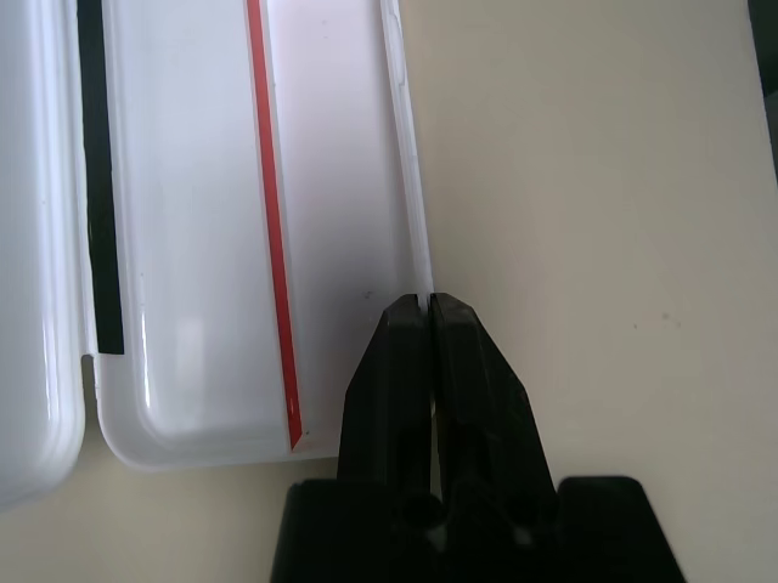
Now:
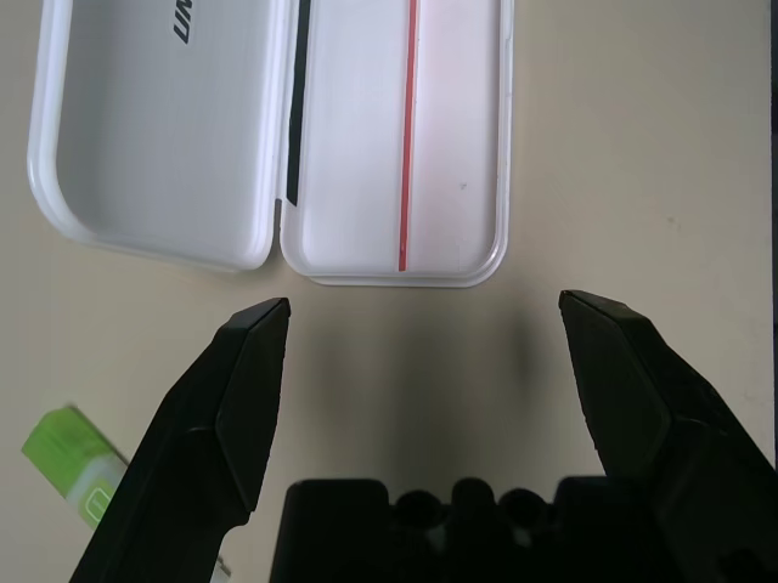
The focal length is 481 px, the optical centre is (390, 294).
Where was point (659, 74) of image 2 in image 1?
[626, 104]
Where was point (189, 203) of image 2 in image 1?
out of view
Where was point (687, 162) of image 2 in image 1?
[685, 228]
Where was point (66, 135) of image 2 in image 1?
out of view
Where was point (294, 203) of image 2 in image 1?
[120, 352]
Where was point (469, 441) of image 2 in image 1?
out of view
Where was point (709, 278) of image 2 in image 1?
[742, 397]
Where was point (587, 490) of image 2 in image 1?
on the gripper
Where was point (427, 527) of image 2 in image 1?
on the gripper
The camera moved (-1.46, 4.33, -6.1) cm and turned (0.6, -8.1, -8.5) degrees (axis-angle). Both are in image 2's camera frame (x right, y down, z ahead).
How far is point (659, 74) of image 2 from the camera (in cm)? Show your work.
In image 1: (626, 104)
Lens distortion: small
Without the rotation = (626, 104) rotated by (-0.6, 8.1, 8.5) degrees = (744, 138)
Parallax in x = 744 - 659 = 85 px
Pixels from centre = 744 - 390 = 354 px
Depth = (focal length · move right - pixels from centre · move ahead) / parallax = (481 · (-1.46) - 354 · (-6.1)) / 85 = (-702.26 - (-2159.4)) / 85 = 1457.14 / 85 = 17.1 cm
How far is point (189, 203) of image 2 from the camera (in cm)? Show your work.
In image 1: out of view, so can't triangulate
Depth by eye ≈ 15.1 cm
